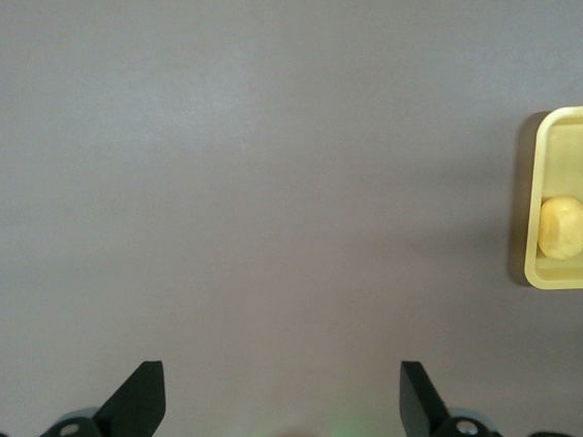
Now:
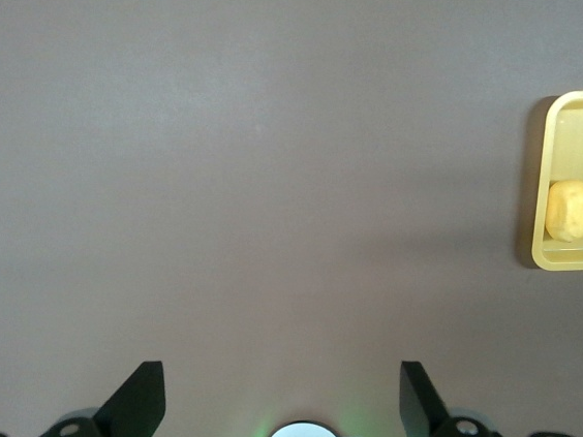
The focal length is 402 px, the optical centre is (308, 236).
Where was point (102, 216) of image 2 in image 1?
[88, 235]
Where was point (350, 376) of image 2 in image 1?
[341, 396]
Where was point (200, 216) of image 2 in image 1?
[186, 235]
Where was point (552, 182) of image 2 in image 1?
[544, 199]
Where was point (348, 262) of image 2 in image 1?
[337, 281]
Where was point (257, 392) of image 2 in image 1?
[247, 411]
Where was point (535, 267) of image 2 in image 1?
[528, 285]
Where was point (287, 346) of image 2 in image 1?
[277, 366]
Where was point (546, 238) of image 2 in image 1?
[538, 255]
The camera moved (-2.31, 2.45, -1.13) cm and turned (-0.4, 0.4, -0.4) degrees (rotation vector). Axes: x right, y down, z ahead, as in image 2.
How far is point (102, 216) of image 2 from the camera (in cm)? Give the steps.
Same point in image 1: (88, 235)
Lens distortion: small
With the camera's turn undone = (88, 235) rotated by (0.4, -0.4, 0.4) degrees = (84, 231)
Disparity in x = 84 - 102 = -18 px
Pixels from centre = 84 - 308 = -224 px
Depth = (focal length · move right - pixels from centre · move ahead) / disparity = (402 · (-2.31) - (-224) · (-1.13)) / (-18) = (-928.62 - 253.12) / (-18) = -1181.74 / (-18) = 65.7 cm
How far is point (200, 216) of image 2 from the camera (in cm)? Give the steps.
Same point in image 1: (186, 235)
Lens distortion: small
With the camera's turn undone = (186, 235) rotated by (0.4, -0.4, 0.4) degrees = (183, 231)
Disparity in x = 183 - 200 = -17 px
Pixels from centre = 183 - 308 = -125 px
Depth = (focal length · move right - pixels from centre · move ahead) / disparity = (402 · (-2.31) - (-125) · (-1.13)) / (-17) = (-928.62 - 141.25) / (-17) = -1069.87 / (-17) = 62.9 cm
